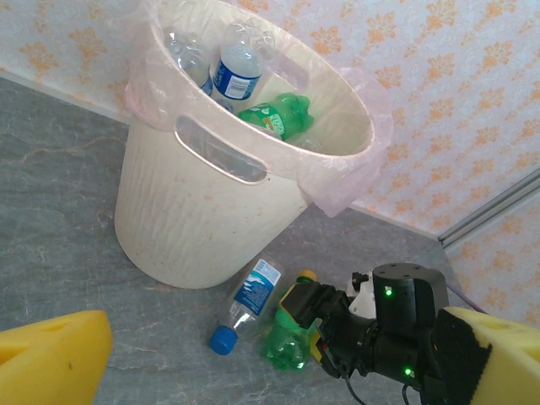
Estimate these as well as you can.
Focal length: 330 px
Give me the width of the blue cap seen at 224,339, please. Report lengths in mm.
30 millimeters.
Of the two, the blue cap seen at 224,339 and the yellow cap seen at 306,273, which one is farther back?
The yellow cap.
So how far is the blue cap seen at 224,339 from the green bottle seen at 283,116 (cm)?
28.9 centimeters.
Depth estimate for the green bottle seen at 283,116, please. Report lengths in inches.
16.5 inches.
